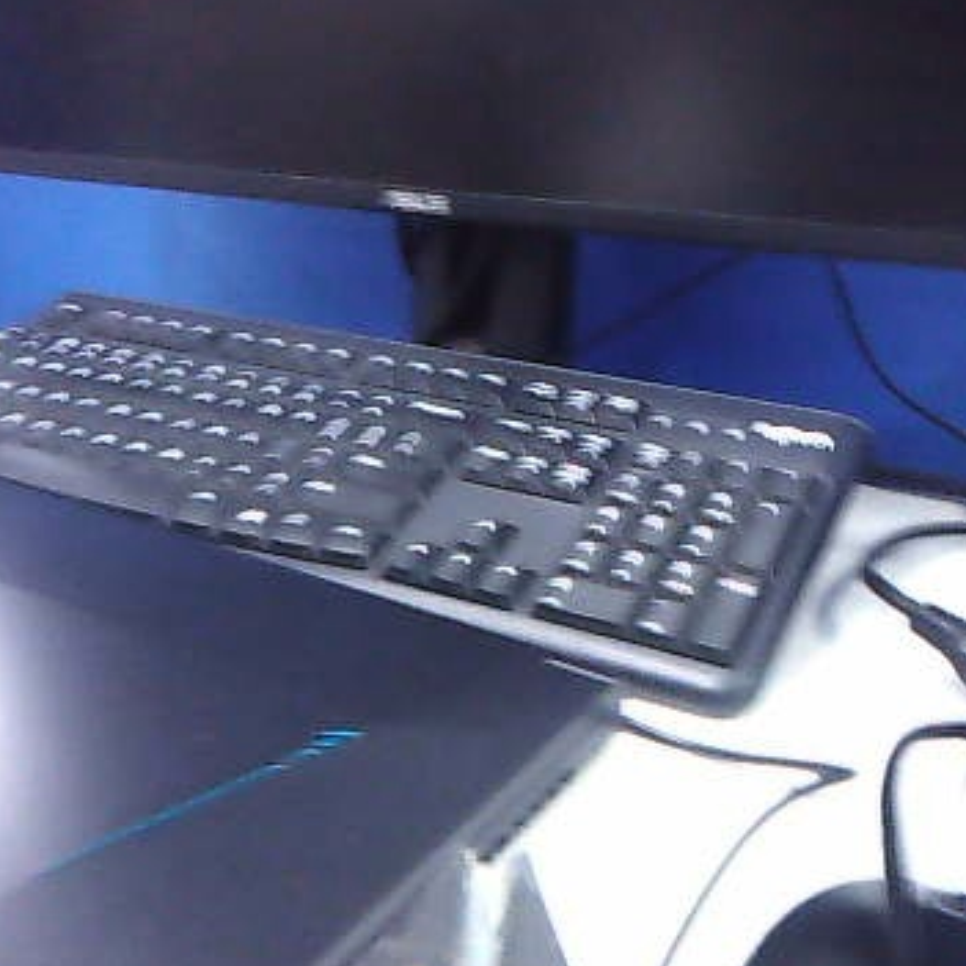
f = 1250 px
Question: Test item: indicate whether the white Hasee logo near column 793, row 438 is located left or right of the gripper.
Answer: Right

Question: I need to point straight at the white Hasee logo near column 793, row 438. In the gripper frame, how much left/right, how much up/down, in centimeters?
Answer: Right: 7.6 cm, down: 19.4 cm

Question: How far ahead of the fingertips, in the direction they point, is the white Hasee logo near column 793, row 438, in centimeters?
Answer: 34.5 cm

